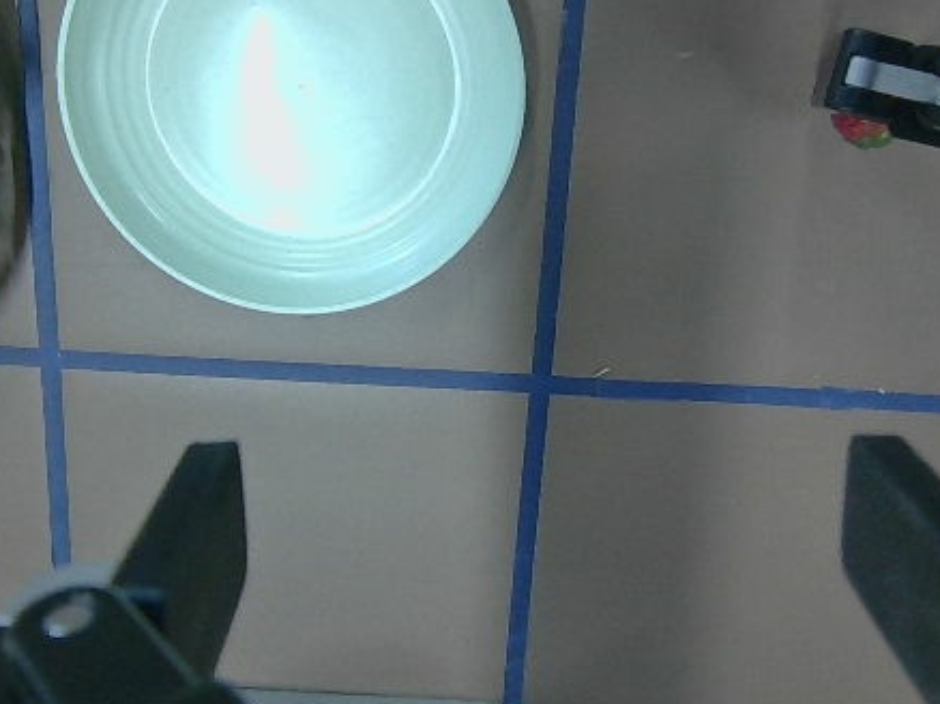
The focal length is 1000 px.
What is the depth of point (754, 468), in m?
0.502
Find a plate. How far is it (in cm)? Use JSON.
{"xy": [292, 59], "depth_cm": 43.9}
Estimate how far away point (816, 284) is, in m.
0.474
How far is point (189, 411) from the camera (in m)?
0.493
